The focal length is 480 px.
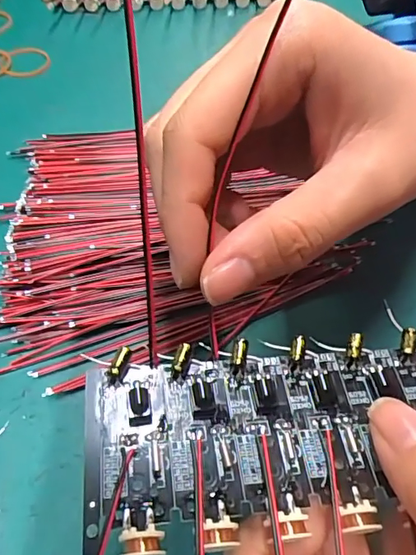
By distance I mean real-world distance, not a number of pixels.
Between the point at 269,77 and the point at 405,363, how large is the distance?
0.09 meters

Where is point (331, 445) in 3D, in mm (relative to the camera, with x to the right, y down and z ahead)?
(30, 41, 120)

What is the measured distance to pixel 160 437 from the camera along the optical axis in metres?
0.12

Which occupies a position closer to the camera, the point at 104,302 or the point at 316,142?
the point at 316,142

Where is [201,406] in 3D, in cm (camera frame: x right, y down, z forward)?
(-0.2, 3.2, 12.1)

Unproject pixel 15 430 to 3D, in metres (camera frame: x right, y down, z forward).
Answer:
(-0.069, 0.055, 0.171)

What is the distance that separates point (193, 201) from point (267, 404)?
0.183 feet

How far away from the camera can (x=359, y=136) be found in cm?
13.1

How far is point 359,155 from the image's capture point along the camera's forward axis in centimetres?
13.0

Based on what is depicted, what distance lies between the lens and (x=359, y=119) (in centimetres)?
12.9

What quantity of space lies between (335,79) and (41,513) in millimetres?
159

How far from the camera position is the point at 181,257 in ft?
0.42

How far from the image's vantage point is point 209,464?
0.370ft

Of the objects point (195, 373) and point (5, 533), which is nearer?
point (195, 373)

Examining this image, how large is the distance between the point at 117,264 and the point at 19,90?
0.531ft

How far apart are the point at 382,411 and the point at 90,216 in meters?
0.14

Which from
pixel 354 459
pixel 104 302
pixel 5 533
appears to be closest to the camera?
pixel 354 459

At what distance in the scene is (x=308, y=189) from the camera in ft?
0.42

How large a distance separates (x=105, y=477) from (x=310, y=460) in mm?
48

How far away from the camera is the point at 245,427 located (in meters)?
0.12

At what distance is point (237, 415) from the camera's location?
0.12 m

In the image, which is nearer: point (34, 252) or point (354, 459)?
point (354, 459)

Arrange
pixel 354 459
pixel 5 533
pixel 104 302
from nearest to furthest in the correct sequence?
pixel 354 459 < pixel 5 533 < pixel 104 302
